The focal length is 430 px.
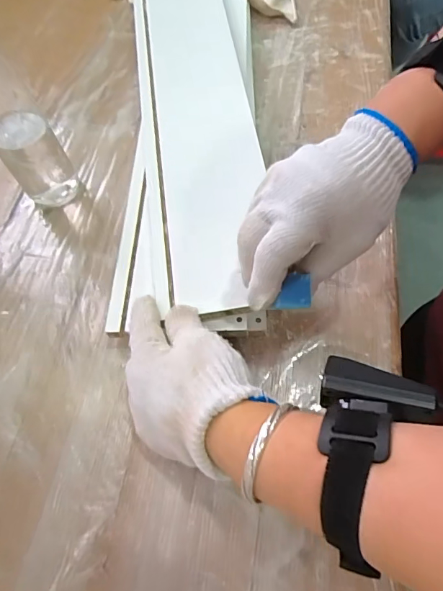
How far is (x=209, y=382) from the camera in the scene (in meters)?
0.267

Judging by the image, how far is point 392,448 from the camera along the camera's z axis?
20.7 cm

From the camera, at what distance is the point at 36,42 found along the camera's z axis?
24.08 inches

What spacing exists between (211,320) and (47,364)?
0.147 meters

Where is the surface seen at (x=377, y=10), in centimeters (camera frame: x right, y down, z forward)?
(23.4, -42.4, 61.6)

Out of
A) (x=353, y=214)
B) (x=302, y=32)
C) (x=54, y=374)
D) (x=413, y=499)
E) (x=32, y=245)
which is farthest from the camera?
(x=302, y=32)

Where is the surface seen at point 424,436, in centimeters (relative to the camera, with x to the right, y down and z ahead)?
(10.5, 7.2, 21.0)

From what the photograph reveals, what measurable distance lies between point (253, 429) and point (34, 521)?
0.197m

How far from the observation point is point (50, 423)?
1.184 feet

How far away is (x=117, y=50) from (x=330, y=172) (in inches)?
18.01

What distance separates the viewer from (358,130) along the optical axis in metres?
0.289

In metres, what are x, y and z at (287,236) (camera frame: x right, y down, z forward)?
(0.044, -0.038, 0.273)

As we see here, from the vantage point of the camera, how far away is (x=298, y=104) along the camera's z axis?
20.87 inches

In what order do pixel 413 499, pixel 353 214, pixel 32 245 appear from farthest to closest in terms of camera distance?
pixel 32 245 > pixel 353 214 > pixel 413 499

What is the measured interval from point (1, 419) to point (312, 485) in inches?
10.45

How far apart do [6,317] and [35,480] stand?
149 millimetres

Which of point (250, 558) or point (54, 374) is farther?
point (54, 374)

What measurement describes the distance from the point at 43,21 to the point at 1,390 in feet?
1.753

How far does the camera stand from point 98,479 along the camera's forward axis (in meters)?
0.338

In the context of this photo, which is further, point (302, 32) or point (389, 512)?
point (302, 32)

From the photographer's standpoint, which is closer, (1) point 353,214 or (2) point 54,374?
(1) point 353,214

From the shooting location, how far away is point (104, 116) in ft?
1.767

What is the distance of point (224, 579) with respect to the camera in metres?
0.296
